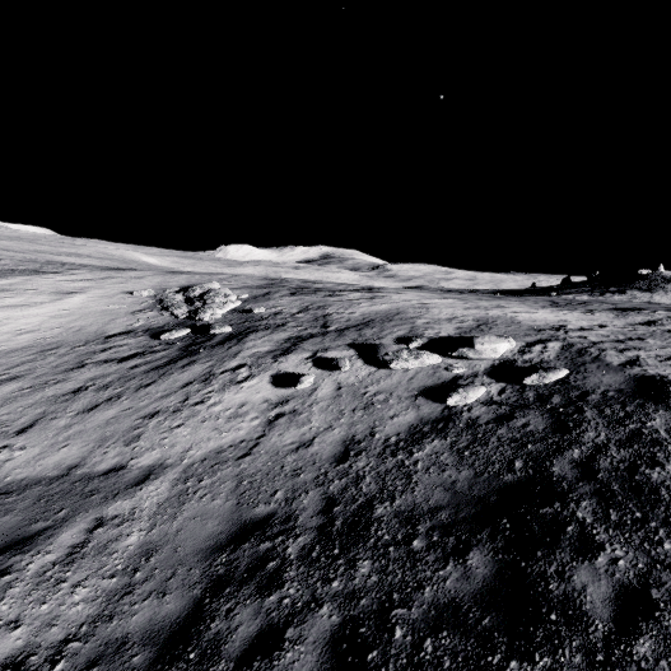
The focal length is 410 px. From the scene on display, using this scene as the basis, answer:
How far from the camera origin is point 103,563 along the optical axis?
6327 mm

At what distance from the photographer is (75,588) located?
590 cm

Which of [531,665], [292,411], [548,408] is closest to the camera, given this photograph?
[531,665]

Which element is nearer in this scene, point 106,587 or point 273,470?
point 106,587

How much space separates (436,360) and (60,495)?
939cm

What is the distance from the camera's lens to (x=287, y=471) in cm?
799

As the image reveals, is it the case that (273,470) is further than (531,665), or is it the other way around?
(273,470)

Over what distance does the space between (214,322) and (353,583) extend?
12.9 metres

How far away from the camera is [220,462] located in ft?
28.3

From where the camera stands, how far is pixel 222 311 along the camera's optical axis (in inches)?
674

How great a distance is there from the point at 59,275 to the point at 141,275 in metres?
4.98

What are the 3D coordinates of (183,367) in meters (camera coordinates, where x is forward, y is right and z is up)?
(12.71, -4.83, -1.04)

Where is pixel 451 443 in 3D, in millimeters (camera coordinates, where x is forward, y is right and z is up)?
(8074, 2267, -2152)

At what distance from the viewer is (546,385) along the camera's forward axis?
9.87 m

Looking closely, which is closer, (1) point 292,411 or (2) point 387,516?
(2) point 387,516

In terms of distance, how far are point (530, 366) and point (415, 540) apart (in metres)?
6.79

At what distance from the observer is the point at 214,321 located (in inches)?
660

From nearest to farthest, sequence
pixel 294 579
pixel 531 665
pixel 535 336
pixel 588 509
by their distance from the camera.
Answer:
pixel 531 665, pixel 294 579, pixel 588 509, pixel 535 336

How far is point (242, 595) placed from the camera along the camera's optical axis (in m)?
5.52

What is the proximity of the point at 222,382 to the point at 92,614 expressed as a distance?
21.4 ft

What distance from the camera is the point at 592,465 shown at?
692 centimetres

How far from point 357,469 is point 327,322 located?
8637 mm

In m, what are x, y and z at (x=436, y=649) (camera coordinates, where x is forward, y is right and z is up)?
(4.50, 1.12, -3.53)
